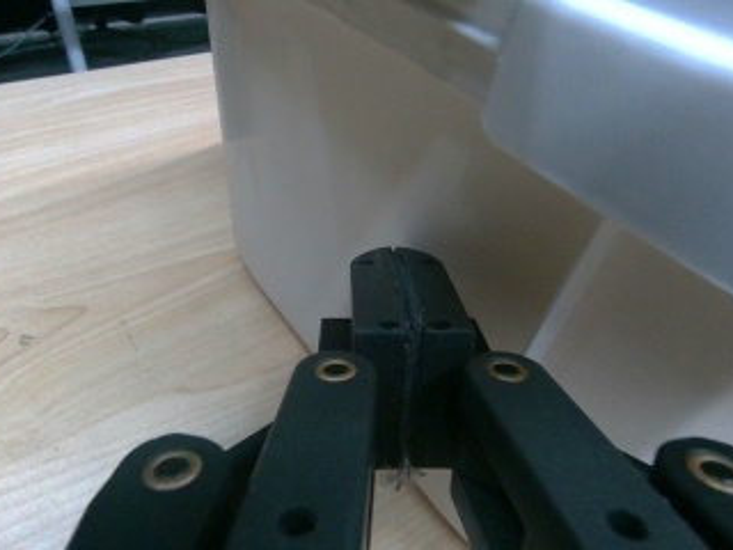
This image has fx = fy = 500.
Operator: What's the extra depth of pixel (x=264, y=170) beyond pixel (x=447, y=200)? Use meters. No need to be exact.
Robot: 0.07 meters
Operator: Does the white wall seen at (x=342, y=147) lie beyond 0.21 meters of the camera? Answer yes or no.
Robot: no
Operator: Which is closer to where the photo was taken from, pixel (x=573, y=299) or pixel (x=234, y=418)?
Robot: pixel (x=573, y=299)
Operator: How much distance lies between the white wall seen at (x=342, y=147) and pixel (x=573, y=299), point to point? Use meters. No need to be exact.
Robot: 0.06 meters
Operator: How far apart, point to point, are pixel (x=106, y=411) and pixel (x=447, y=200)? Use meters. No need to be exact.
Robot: 0.13 meters
